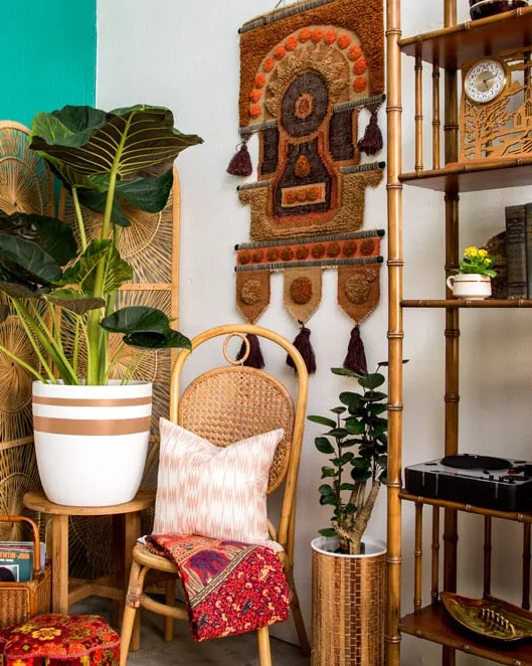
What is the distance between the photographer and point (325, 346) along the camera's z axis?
2646mm

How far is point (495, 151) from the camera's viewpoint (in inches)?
75.8

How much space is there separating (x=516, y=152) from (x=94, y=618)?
1.63m

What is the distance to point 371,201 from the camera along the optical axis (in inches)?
99.6

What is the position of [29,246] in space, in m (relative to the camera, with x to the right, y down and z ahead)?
(-0.69, -0.25, 2.39)

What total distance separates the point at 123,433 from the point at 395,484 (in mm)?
879

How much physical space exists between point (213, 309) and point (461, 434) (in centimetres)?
107

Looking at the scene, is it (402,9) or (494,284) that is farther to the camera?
(402,9)

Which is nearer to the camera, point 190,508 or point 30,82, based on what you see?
point 190,508

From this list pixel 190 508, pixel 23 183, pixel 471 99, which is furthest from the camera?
pixel 23 183

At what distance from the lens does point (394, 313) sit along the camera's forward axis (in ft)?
6.54

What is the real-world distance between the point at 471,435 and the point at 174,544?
858 millimetres

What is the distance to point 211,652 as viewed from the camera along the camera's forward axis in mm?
2615

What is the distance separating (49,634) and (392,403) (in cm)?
106

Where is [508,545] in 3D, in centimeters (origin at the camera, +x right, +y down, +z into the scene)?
(63, 56, 221)

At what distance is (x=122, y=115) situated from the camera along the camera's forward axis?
7.98 feet

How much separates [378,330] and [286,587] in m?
0.80

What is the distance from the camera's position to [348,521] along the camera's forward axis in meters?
2.25

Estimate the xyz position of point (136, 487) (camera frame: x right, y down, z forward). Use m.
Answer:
(-0.41, 0.49, 2.60)

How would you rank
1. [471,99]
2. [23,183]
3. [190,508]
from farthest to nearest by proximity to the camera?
1. [23,183]
2. [190,508]
3. [471,99]

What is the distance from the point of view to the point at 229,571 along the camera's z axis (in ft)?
6.96

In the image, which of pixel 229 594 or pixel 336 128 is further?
pixel 336 128

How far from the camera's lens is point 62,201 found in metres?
3.09
